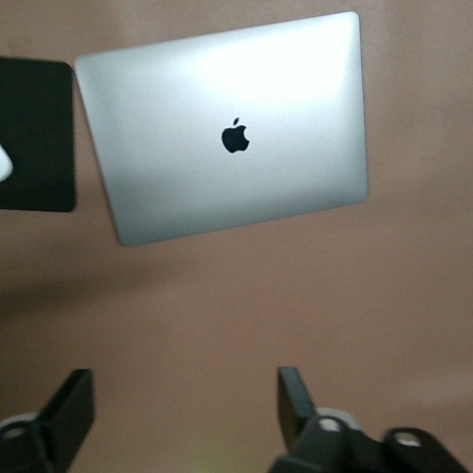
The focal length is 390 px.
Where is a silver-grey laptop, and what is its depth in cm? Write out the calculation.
Position in the image: (224, 129)
Edges: (97, 152), (362, 108)
Span in pixels = sqrt((362 - 97)**2 + (152 - 108)**2) = 269 px
True span ~ 30.1 cm
Distance = focal length * true span / span in pixels = 390 * 30.1 / 269 = 43.6 cm
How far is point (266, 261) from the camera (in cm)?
49.3
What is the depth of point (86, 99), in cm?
41.0
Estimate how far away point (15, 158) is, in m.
0.426
